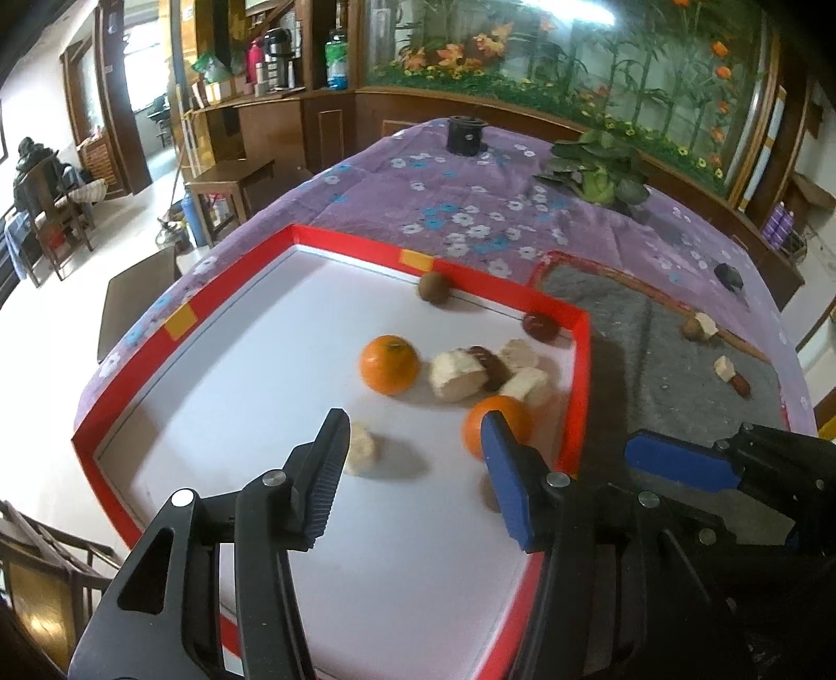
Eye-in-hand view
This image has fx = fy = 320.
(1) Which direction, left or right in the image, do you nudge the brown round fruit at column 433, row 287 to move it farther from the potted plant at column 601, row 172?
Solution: Left.
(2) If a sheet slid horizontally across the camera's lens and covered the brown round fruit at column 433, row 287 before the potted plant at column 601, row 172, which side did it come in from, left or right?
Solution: Left.
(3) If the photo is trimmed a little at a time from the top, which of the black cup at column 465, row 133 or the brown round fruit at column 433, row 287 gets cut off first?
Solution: The black cup.
